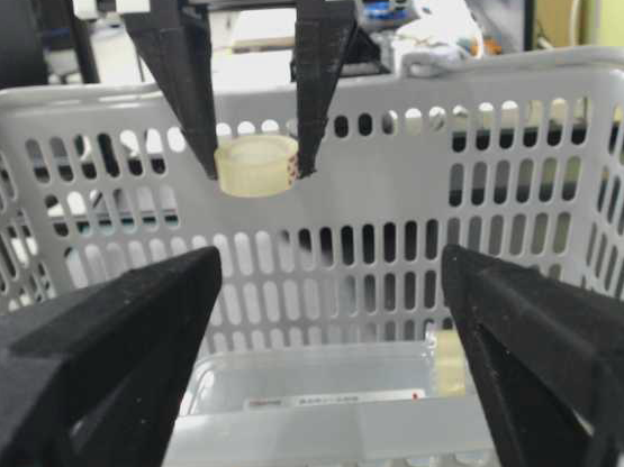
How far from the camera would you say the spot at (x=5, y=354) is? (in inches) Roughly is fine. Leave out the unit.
3
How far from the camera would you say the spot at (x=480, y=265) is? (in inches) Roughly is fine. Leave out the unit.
5
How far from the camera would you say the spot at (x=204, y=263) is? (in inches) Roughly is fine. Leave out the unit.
6
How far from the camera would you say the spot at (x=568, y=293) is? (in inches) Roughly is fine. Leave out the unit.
4
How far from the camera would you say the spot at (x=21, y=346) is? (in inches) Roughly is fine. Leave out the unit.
4
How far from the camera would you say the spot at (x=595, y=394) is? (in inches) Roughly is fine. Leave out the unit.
4
